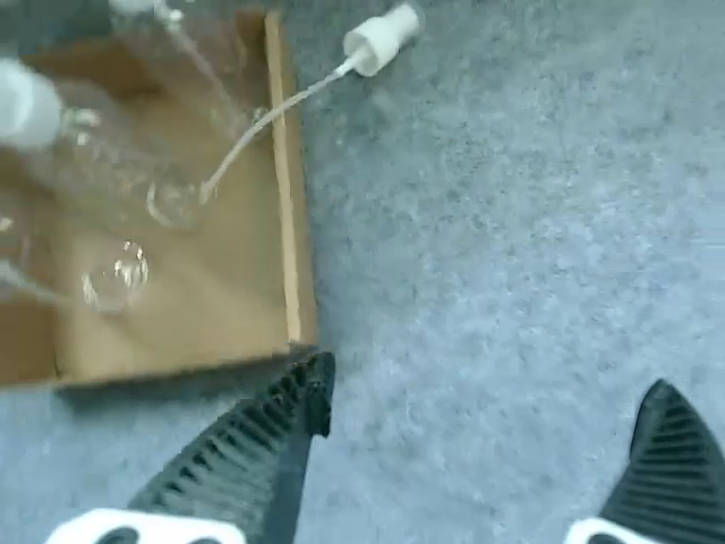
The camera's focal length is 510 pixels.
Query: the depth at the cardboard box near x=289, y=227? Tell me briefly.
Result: The depth of the cardboard box near x=289, y=227 is 227 millimeters.
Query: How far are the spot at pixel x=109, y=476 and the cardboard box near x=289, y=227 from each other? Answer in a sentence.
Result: Going straight from the spot at pixel x=109, y=476 to the cardboard box near x=289, y=227 covers 163 millimeters.
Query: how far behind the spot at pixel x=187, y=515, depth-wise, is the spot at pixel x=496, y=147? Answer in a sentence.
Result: The difference in camera distance, the spot at pixel x=496, y=147 minus the spot at pixel x=187, y=515, is 181 millimeters.
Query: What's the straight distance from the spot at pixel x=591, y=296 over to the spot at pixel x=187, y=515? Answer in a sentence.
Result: A string stretched from the spot at pixel x=591, y=296 to the spot at pixel x=187, y=515 would measure 210 millimeters.
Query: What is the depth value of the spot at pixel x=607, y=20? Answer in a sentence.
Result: The spot at pixel x=607, y=20 has a depth from the camera of 264 millimeters.
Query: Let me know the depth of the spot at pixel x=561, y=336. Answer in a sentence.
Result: From the lens, the spot at pixel x=561, y=336 is about 240 millimeters away.
